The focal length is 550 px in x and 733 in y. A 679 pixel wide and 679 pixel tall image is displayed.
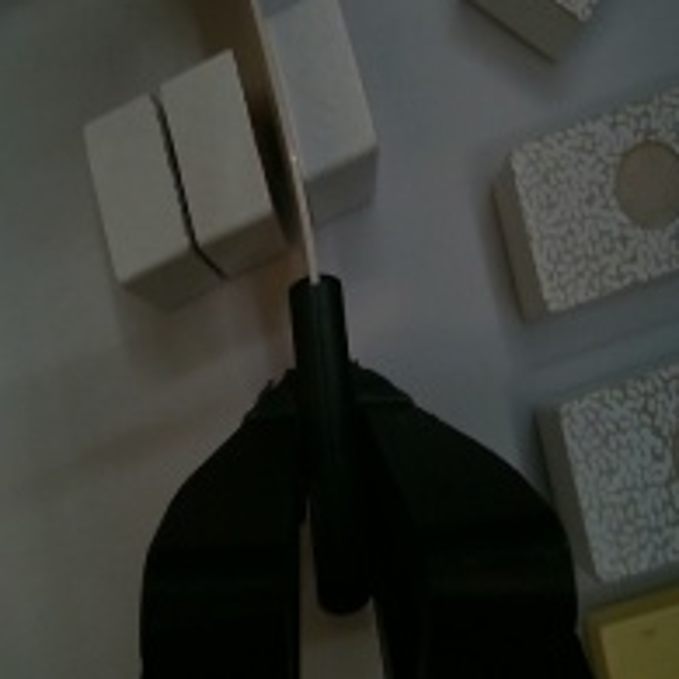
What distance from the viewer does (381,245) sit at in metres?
0.166

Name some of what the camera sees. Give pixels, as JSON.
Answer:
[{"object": "knife", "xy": [332, 436]}]

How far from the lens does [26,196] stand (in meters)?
0.167

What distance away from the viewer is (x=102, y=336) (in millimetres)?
165

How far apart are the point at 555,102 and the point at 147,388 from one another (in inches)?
5.50

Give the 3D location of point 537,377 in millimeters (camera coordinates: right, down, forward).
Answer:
(57, 8, 162)

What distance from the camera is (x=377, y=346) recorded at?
0.538ft

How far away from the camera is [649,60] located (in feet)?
0.555

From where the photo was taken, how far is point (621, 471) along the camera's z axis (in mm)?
147

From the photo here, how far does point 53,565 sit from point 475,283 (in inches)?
5.58

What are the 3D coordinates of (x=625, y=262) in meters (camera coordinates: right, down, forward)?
(0.075, -0.015, 0.147)

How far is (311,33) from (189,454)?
0.095 meters

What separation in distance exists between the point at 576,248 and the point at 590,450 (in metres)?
0.040

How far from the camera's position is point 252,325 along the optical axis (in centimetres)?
16.4

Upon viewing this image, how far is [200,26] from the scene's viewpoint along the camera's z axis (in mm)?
170
